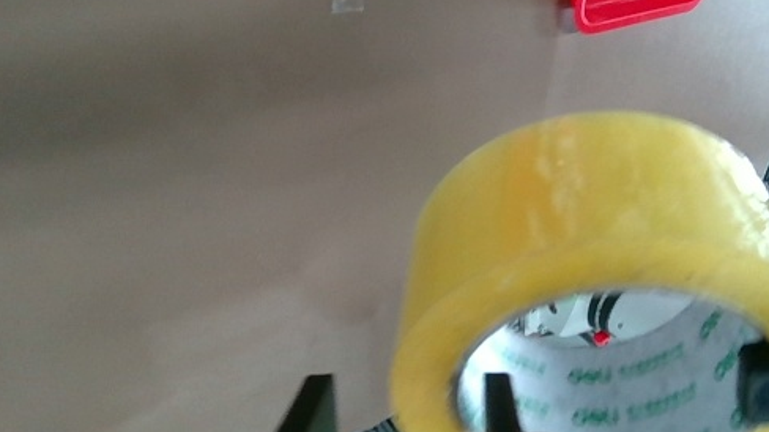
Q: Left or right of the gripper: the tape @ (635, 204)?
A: right
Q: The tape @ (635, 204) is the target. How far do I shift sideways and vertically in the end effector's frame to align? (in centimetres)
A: right: 6.2; up: 5.4
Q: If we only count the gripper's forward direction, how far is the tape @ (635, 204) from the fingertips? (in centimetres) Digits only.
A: 1.0
